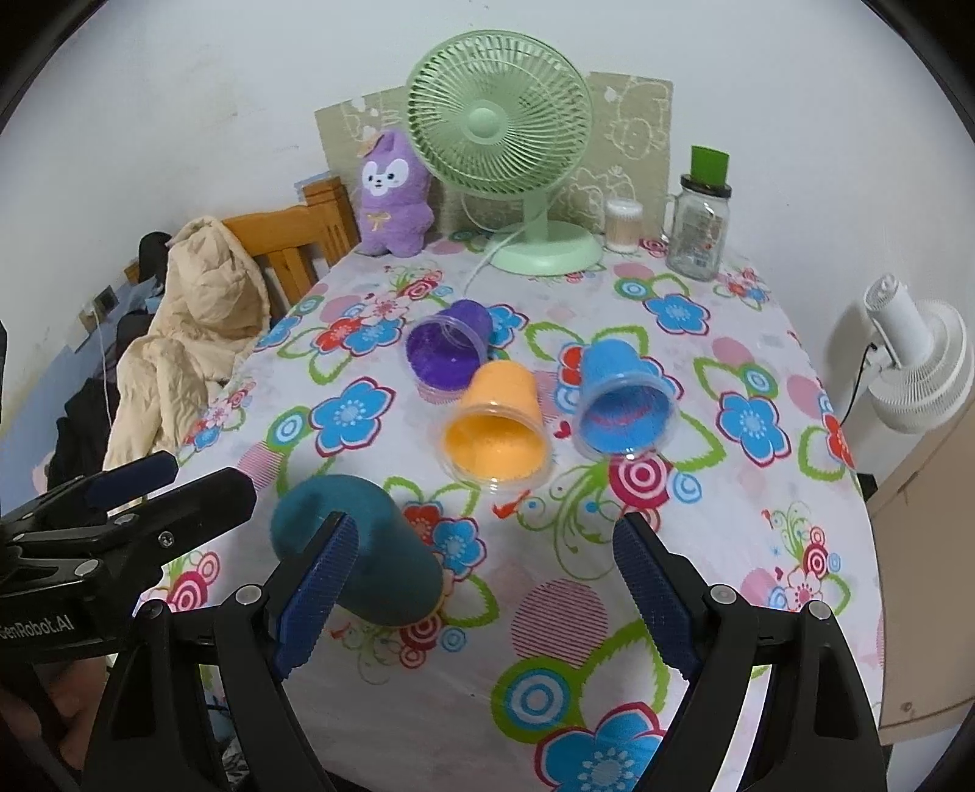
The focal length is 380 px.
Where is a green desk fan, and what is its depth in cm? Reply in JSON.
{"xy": [499, 111], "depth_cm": 28.5}
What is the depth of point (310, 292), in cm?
53.5
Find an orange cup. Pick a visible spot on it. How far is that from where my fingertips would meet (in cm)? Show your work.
Where the fingertips would meet: pixel (487, 520), depth ≈ 12.9 cm
Orange cup: pixel (495, 441), depth ≈ 29.5 cm
Forward = object depth − fingertip depth = 29.5 − 12.9 = 16.6 cm
Right of the fingertips ≈ 0.8 cm
Down from the fingertips ≈ -1.7 cm
Distance = √(forward² + right² + down²) = √(16.6² + 0.8² + (-1.7)²) = 16.7 cm
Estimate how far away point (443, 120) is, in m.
0.314
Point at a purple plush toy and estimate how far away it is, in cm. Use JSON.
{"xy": [394, 212], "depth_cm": 51.5}
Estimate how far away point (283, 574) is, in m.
0.078
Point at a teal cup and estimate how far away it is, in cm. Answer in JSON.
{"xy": [394, 586], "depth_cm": 16.1}
